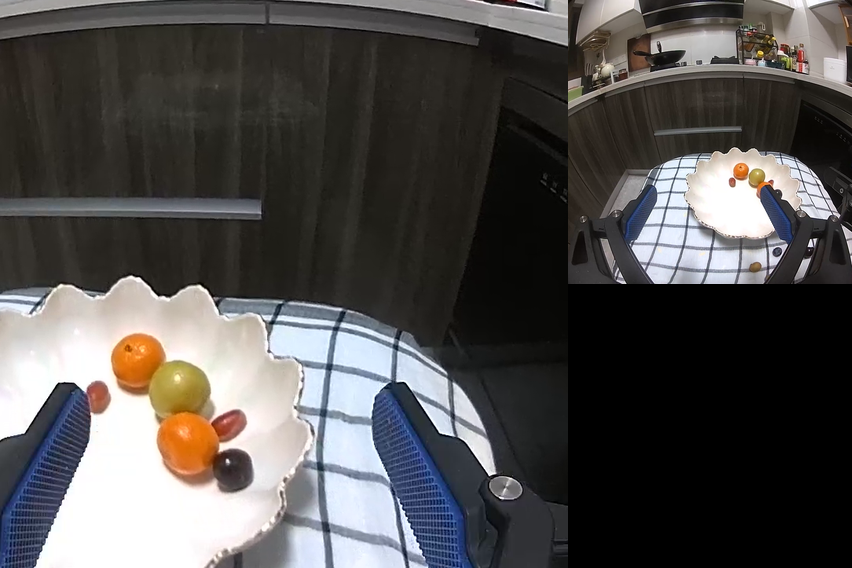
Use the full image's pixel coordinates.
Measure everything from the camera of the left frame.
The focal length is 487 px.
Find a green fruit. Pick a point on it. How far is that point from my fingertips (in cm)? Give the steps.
Where the fingertips would meet: pixel (235, 390), depth ≈ 12.9 cm
Green fruit: pixel (179, 389), depth ≈ 34.7 cm
Ahead = object depth - fingertip depth = 34.7 - 12.9 = 21.8 cm
Right of the fingertips ≈ -3.9 cm
Down from the fingertips ≈ 6.1 cm
Total distance = √(ahead² + right² + down²) = √(21.8² + (-3.9)² + 6.1²) = 23.0 cm
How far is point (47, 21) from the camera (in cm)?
69.4
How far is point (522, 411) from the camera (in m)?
0.627
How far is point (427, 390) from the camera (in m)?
0.389
